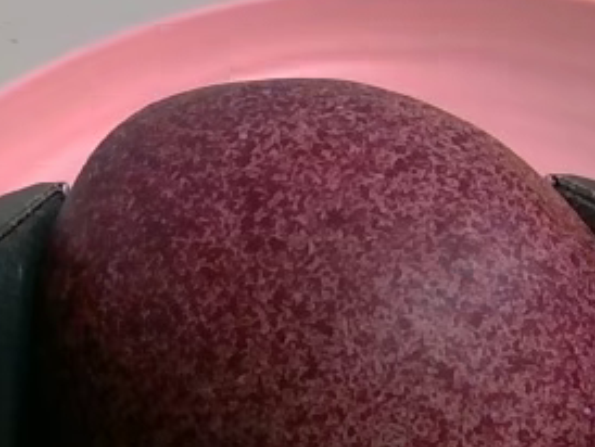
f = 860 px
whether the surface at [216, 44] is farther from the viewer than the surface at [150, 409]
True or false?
True
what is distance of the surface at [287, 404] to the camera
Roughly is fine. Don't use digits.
Seven centimetres
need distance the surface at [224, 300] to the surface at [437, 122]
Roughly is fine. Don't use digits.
Three centimetres
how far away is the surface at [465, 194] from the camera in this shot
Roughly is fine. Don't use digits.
Eight centimetres
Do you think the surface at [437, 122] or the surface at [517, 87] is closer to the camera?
The surface at [437, 122]
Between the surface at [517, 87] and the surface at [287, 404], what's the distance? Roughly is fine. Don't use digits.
Thirteen centimetres
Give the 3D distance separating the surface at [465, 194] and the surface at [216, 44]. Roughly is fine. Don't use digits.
Thirteen centimetres
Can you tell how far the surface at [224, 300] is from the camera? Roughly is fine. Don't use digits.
Seven centimetres
